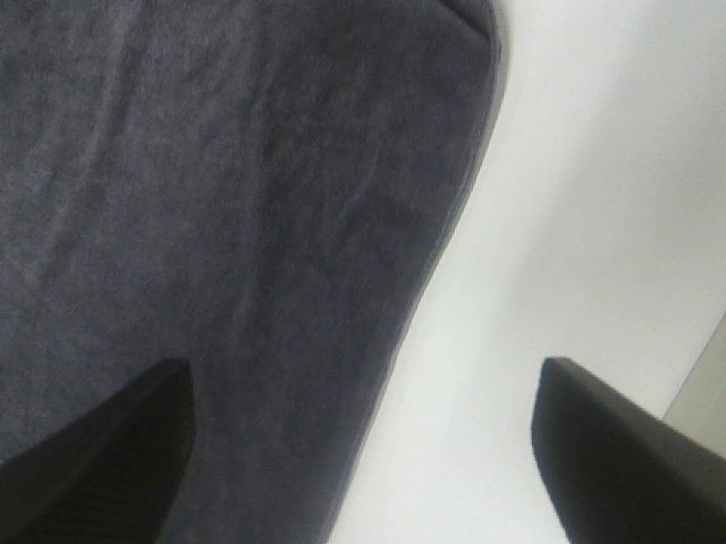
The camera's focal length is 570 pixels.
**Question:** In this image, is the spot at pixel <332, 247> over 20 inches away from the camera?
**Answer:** no

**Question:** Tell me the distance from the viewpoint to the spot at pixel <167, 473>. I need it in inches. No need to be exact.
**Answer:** 4 inches

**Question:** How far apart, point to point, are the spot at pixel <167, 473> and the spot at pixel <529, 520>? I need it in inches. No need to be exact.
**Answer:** 10 inches

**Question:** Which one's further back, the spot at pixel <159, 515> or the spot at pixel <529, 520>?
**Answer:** the spot at pixel <529, 520>

